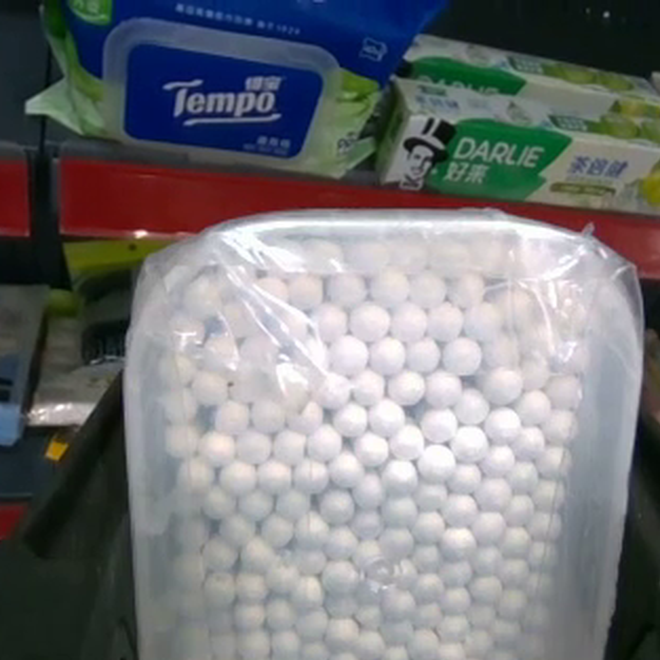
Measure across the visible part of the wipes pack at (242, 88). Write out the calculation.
Physical size ≈ 18.6 cm
Edges: (49, 88), (384, 88)
Size in pixels = 384 - 49 = 335 px
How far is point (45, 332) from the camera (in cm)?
77.8
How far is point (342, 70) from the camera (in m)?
0.35
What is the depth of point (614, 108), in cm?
47.0
